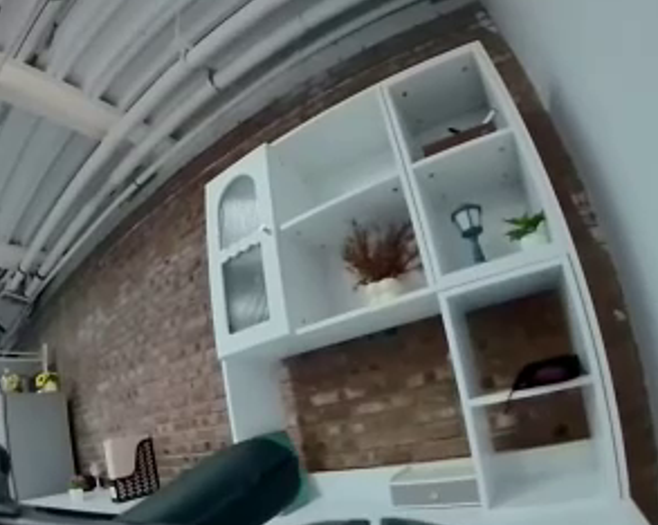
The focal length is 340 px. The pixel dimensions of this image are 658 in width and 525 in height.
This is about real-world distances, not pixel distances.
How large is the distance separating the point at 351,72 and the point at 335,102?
0.168m

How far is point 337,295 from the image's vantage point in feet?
3.704

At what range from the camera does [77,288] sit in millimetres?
2611

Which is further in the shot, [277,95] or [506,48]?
[277,95]

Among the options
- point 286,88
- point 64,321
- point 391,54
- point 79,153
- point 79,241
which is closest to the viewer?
point 391,54

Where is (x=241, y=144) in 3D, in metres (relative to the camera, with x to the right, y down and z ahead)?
(-0.448, -0.611, 1.769)

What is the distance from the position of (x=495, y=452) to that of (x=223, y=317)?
91.3 centimetres

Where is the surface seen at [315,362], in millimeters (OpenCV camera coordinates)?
(-53, 357, 1190)

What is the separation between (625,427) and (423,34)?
1661 mm

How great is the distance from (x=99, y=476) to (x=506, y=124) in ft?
8.987

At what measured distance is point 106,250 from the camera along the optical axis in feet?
7.887

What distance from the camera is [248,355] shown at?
1023 mm

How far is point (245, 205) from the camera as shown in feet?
3.683

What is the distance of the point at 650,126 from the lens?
1.542ft

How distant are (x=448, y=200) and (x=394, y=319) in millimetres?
385

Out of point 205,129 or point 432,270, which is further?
point 205,129

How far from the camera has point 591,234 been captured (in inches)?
33.41

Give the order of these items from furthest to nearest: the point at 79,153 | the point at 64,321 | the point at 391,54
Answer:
the point at 64,321
the point at 79,153
the point at 391,54

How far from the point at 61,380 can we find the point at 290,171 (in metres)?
2.865

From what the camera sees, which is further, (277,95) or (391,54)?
(277,95)

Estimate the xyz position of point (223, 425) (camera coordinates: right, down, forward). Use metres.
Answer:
(-0.477, 0.686, 1.342)

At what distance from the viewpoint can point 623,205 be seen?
66.3 centimetres

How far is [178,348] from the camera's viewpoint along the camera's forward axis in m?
1.624
